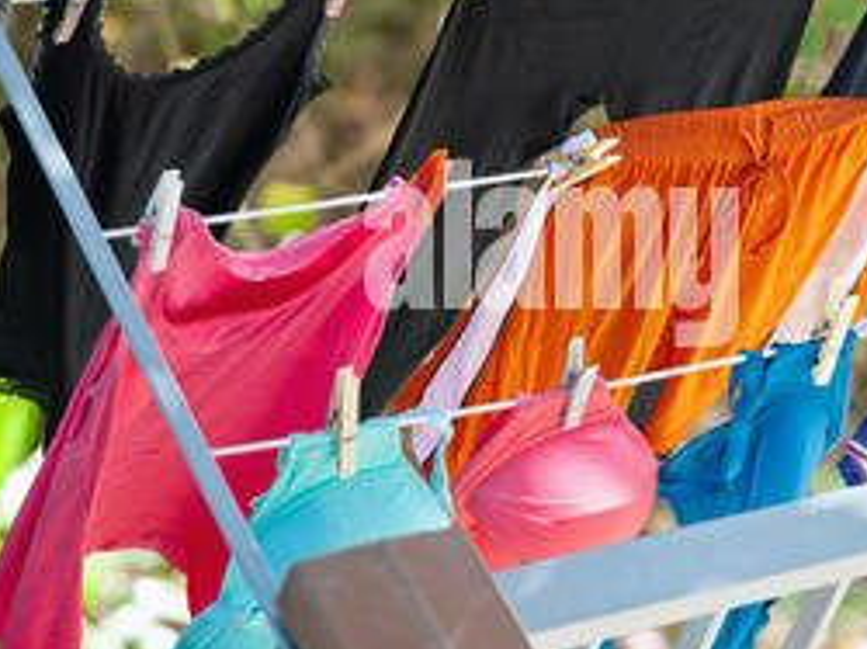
**Question:** depth from camera for the metal bar located at (136, 327)
**Answer:** In this image, the depth of the metal bar located at (136, 327) is roughly 1.60 meters.

**Question:** Please estimate the real-world length of the clothespin located at (345, 418), taking its longest visible dimension.
**Answer:** End to end, the clothespin located at (345, 418) spans about 0.07 meters.

**Question:** Determine the distance from the red garment located at (230, 390) to the clothespin located at (345, 418).
**Answer:** As the crow flies, the red garment located at (230, 390) to the clothespin located at (345, 418) is 0.16 meters.

**Question:** How far do you reckon the blue garment located at (750, 484) is from the clothesline located at (539, 175)?
**Answer:** Taking depth into account, the blue garment located at (750, 484) and the clothesline located at (539, 175) are 0.27 meters apart.

